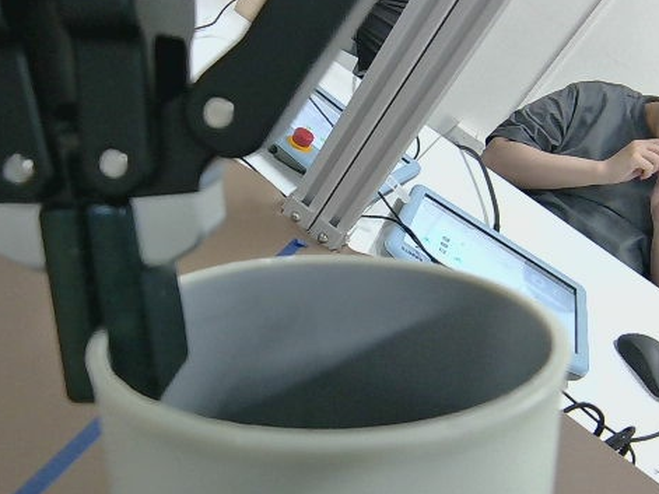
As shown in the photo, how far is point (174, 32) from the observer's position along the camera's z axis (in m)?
0.12

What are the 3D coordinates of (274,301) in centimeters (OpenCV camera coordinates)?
(-1.3, 1.3, 15.4)

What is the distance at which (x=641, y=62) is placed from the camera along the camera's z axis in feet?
7.17

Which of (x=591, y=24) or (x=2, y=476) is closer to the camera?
(x=2, y=476)

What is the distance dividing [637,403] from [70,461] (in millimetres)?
783

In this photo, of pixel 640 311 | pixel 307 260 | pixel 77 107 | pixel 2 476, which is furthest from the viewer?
pixel 640 311

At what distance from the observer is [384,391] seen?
0.16m

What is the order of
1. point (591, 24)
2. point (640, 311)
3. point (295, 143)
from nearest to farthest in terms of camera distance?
point (295, 143)
point (640, 311)
point (591, 24)

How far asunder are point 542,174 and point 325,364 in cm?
130.4

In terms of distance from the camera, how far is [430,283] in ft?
0.49

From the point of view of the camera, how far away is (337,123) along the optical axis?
0.56 meters

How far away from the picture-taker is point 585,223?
1384 mm

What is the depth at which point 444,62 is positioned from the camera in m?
0.50

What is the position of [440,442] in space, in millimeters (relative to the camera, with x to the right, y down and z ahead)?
(15, 26, 87)

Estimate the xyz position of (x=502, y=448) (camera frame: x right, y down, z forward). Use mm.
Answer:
(24, 29, 94)

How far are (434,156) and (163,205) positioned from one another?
1.09 meters

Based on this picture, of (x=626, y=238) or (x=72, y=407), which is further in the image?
(x=626, y=238)

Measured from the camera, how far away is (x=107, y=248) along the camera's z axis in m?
0.12

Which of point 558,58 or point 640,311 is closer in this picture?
point 640,311

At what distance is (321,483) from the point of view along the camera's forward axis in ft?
0.28

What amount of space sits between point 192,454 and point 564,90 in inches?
61.35

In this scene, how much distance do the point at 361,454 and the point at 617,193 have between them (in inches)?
56.77

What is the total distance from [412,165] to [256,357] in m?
0.89
